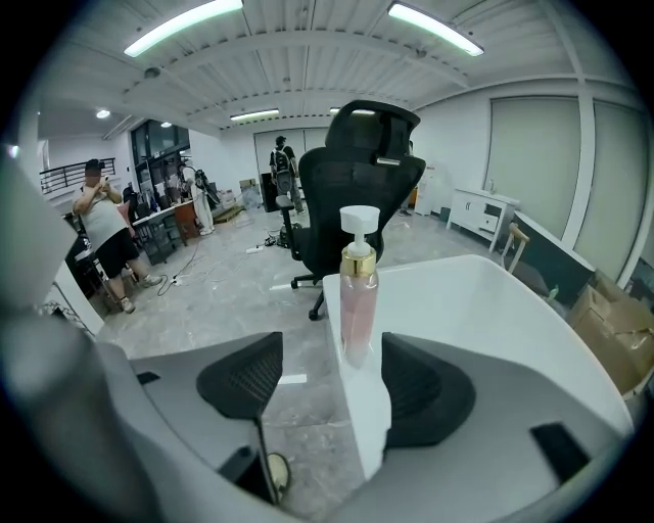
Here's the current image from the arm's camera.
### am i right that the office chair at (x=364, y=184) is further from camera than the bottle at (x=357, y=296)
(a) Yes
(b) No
(a) Yes

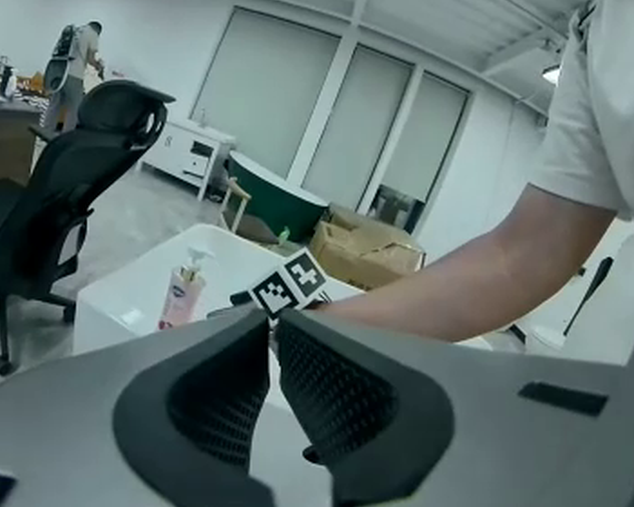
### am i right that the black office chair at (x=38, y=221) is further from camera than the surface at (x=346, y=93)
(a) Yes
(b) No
(b) No

